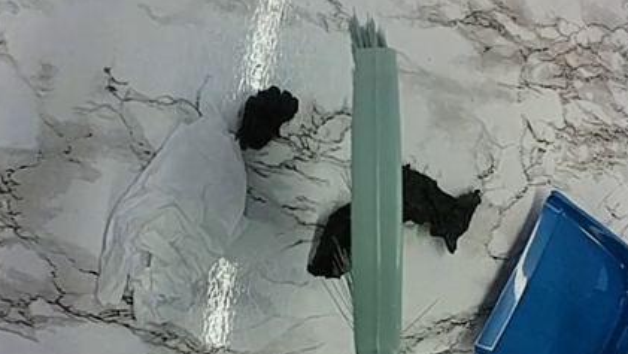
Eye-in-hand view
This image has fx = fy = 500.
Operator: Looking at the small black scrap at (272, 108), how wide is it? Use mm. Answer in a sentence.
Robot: Side to side, the width of the small black scrap at (272, 108) is about 24 mm.
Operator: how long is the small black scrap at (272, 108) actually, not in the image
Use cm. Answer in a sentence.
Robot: The object referred to as the small black scrap at (272, 108) is roughly 4 cm long.
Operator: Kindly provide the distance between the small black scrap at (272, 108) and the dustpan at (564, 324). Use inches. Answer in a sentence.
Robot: The small black scrap at (272, 108) and the dustpan at (564, 324) sit about 10 in from each other.
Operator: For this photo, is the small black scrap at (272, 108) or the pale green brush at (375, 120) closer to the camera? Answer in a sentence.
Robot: The small black scrap at (272, 108) and the pale green brush at (375, 120) differ in depth, and the closer of them is the pale green brush.
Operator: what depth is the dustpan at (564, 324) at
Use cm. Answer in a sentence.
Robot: Relative to the camera, the dustpan at (564, 324) sits at a depth of 34 cm.
